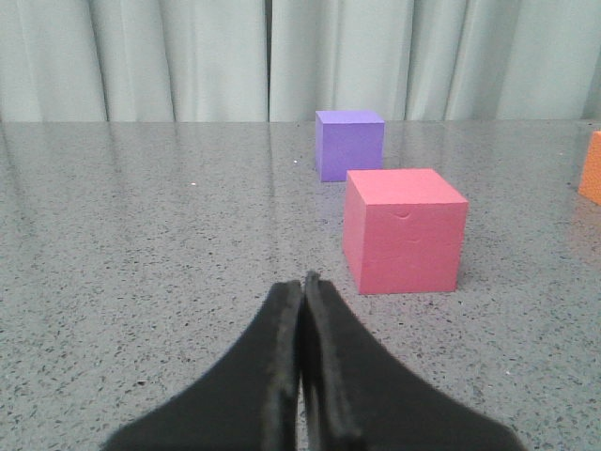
distance from camera to the surface at (583,305)?

27 cm

Estimate the distance between the camera and the purple block at (349,143).

45 cm

Tell me how far into the scene the surface at (230,205) sits, measured from the camera.

41 cm

